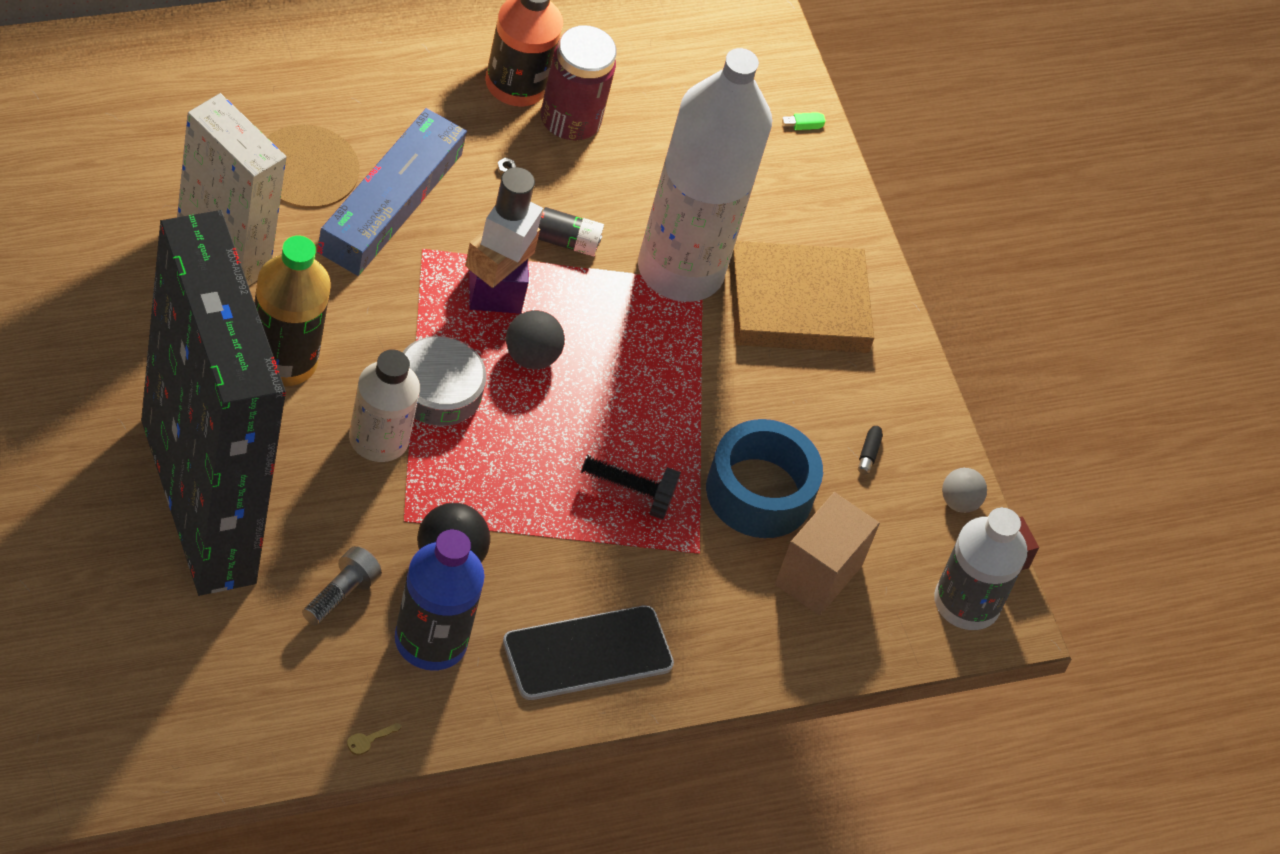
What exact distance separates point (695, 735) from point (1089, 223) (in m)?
1.751

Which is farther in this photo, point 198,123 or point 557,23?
point 557,23

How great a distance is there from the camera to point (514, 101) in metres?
3.550

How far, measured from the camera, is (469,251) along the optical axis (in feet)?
10.967

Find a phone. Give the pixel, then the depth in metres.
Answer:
(587, 652), 3.191 metres

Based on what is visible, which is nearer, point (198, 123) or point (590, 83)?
point (198, 123)

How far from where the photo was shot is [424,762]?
310.7 cm

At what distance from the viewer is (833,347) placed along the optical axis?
3440 millimetres

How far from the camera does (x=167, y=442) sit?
10.385 feet

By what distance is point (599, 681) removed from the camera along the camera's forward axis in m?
3.176

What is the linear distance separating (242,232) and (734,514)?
20.89 inches

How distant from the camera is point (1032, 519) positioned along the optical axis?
4455 mm

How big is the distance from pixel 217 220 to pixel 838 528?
0.643 metres

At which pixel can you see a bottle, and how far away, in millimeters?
(706,182), 3299 millimeters

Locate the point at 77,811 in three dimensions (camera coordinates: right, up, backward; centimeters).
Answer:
(-48.3, -33.0, -302.1)

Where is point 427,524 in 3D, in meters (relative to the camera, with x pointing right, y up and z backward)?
(-0.192, -0.088, -3.186)

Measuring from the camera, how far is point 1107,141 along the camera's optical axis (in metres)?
4.844

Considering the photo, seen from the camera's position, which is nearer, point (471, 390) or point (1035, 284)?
point (471, 390)

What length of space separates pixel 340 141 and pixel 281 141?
0.059 m
